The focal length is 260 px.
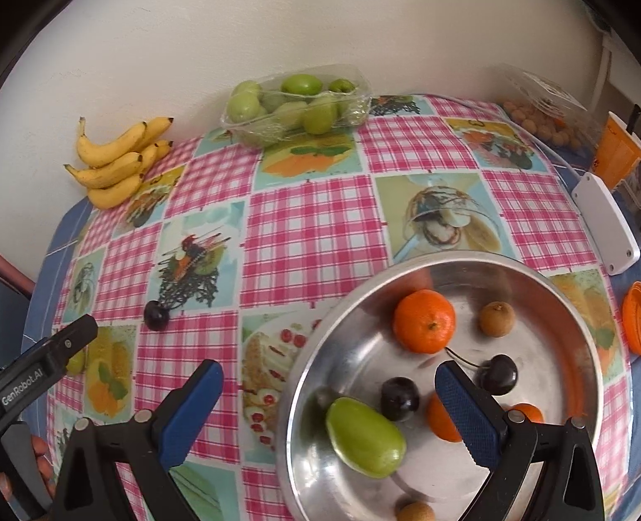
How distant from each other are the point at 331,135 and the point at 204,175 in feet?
0.563

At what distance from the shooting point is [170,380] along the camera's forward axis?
178 millimetres

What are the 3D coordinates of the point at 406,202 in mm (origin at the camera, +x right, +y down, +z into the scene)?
(77, -54, 220)

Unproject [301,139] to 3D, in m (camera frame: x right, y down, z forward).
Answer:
(-0.024, -0.154, 0.299)

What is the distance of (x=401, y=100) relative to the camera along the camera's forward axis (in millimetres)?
320

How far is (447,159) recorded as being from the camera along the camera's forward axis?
0.785 feet

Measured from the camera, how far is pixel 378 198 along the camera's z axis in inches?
8.97

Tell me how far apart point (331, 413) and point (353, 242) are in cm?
13.3

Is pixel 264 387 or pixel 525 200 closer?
pixel 264 387

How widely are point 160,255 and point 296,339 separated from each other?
191mm

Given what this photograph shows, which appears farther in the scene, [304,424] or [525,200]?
[525,200]

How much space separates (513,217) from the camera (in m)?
0.194

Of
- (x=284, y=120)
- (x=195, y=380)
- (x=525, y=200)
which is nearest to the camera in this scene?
(x=195, y=380)

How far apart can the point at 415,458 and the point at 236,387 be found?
139 millimetres

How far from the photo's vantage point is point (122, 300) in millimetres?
233

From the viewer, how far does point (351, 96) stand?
0.818 ft

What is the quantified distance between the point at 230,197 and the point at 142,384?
0.215 m

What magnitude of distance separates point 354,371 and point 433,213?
15.0 cm

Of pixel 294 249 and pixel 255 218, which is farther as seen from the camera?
pixel 255 218

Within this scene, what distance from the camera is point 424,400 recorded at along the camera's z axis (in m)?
0.140

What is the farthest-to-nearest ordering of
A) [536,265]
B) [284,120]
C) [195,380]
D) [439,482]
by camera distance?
[284,120]
[536,265]
[439,482]
[195,380]

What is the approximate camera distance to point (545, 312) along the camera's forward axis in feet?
0.430

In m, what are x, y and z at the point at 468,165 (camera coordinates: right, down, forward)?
(0.159, -0.108, 0.231)
